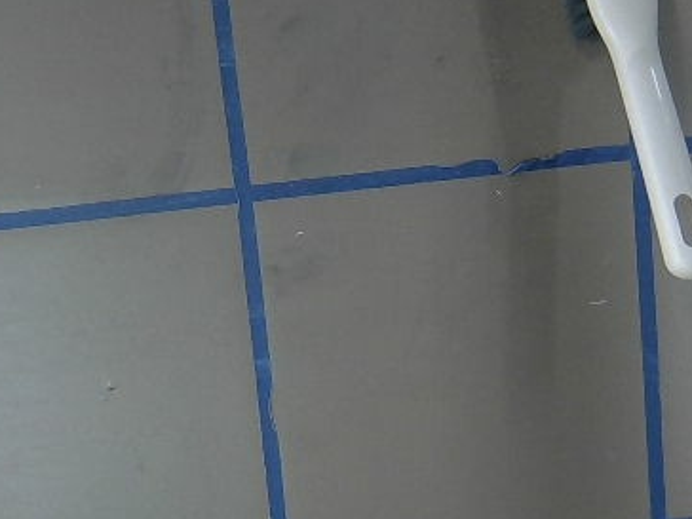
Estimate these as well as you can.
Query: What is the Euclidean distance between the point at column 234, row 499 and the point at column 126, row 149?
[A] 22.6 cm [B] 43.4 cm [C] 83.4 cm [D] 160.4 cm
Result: [A] 22.6 cm
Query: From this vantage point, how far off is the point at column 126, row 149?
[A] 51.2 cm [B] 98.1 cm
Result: [A] 51.2 cm
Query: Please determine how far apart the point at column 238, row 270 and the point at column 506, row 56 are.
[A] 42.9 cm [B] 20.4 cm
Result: [B] 20.4 cm
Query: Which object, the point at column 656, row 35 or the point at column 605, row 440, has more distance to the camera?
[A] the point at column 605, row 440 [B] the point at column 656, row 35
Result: [A] the point at column 605, row 440
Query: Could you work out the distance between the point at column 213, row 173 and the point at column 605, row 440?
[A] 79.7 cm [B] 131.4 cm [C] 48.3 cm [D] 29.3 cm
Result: [D] 29.3 cm
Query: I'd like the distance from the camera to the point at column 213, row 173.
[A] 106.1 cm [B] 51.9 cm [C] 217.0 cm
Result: [B] 51.9 cm
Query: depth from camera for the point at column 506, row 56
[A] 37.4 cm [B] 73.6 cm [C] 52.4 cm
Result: [C] 52.4 cm
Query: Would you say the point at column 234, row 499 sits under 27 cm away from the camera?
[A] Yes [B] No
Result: [B] No
